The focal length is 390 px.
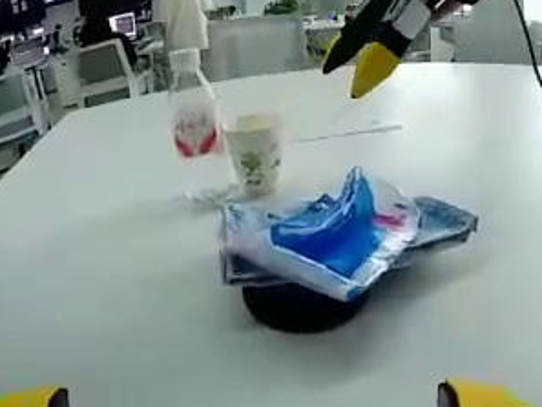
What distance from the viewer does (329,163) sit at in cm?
51.5

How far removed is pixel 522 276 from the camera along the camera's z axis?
28.3 cm

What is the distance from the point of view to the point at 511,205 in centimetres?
38.4

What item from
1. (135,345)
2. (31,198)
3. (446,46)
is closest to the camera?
(135,345)

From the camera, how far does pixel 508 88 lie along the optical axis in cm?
88.8

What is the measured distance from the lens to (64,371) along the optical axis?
23.9 centimetres

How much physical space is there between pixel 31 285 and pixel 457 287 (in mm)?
399

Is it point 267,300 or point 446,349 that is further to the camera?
point 267,300

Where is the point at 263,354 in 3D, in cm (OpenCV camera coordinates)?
(-0.4, 10.3, 24.9)

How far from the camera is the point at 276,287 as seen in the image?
11.54 inches

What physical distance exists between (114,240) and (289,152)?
284mm

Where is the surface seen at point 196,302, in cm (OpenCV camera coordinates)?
(-6.1, 8.0, 30.2)

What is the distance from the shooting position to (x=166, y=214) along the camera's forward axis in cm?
43.2

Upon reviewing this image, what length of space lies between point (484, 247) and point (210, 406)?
0.915 feet

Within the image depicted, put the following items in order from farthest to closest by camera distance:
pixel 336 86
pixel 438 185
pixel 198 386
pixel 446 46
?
pixel 446 46 → pixel 336 86 → pixel 438 185 → pixel 198 386

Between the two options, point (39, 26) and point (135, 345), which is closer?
point (135, 345)

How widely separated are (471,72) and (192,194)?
1.06m

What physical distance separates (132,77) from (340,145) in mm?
2339

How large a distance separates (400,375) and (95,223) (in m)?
0.37

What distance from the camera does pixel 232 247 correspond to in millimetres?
269

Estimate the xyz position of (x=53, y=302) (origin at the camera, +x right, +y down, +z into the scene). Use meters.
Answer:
(-0.202, 0.090, 0.309)

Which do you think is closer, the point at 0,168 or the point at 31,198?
the point at 31,198

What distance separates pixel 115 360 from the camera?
24.9cm
